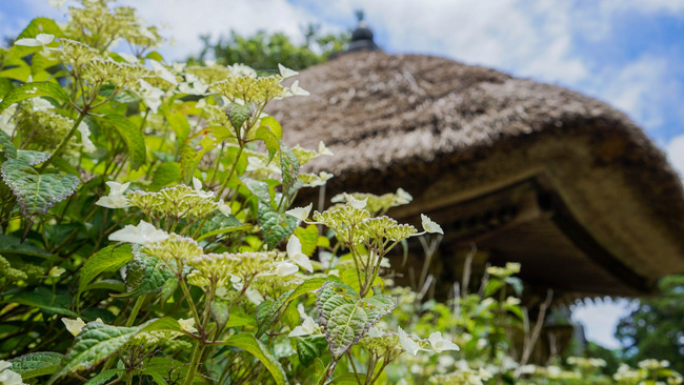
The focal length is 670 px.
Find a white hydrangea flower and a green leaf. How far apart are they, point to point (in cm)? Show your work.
White hydrangea flower: at (139, 234), depth: about 39.0 cm
Green leaf: at (348, 315), depth: about 40.7 cm
Offset across the image: about 13.2 cm
Depth offset = 40.7 - 39.0 = 1.7 cm
Straight-line distance = sqrt(offset across the image^2 + depth offset^2) = sqrt(13.2^2 + 1.7^2) = 13.3 cm
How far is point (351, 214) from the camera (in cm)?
45.0
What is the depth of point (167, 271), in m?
0.411
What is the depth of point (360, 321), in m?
0.402
